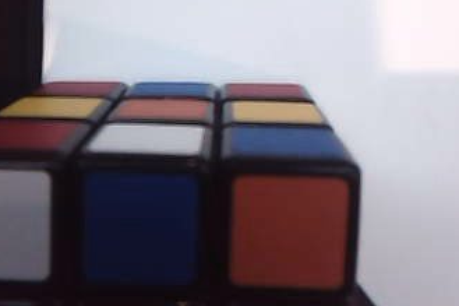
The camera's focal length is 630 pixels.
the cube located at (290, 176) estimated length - 2.5 cm.
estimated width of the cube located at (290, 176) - 1.7 cm.
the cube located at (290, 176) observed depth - 8.2 cm.
